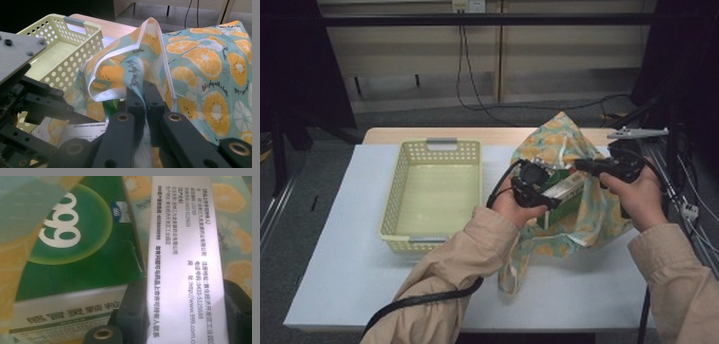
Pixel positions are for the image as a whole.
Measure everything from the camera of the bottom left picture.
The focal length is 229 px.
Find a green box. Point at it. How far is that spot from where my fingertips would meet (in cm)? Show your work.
Where the fingertips would meet: pixel (180, 296), depth ≈ 11.2 cm
Green box: pixel (78, 255), depth ≈ 11.2 cm
Ahead = object depth − fingertip depth = 11.2 − 11.2 = 0.0 cm
Right of the fingertips ≈ -5.0 cm
Down from the fingertips ≈ -2.0 cm
Distance = √(ahead² + right² + down²) = √(0.0² + (-5.0)² + (-2.0)²) = 5.4 cm
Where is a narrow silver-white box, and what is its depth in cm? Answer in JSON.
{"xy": [183, 262], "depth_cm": 8.5}
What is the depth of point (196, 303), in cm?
7.5
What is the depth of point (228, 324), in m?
0.073
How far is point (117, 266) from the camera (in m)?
0.114
